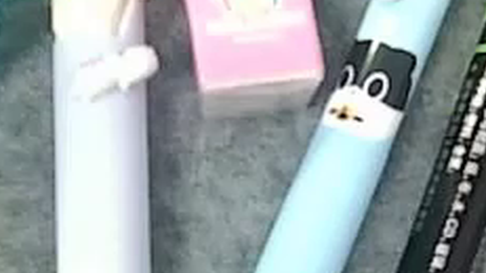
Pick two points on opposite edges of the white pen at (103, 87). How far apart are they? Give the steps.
True size ~ 1.1 cm
Endpoints: (55, 88), (144, 87)
Size in the image = sqrt((144 - 55)**2 + (88 - 87)**2) = 89 px
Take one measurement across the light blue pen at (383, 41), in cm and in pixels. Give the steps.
True size ~ 1.0 cm
Endpoints: (358, 32), (426, 59)
Size in the image = sqrt((426 - 358)**2 + (59 - 32)**2) = 73 px
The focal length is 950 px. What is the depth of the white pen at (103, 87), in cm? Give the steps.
Depth = focal length * true size / size in the image = 950 * 1.1 / 89 = 11.7 cm
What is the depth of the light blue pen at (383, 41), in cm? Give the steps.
Depth = focal length * true size / size in the image = 950 * 1.0 / 73 = 13.0 cm
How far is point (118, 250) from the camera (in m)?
0.124
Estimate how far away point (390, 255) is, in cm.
13.9
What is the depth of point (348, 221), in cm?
13.0
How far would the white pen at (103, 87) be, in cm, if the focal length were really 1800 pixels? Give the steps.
Depth = focal length * true size / size in the image = 1800 * 1.1 / 89 = 22.2 cm
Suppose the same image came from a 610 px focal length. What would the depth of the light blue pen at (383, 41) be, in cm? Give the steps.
Depth = focal length * true size / size in the image = 610 * 1.0 / 73 = 8.4 cm
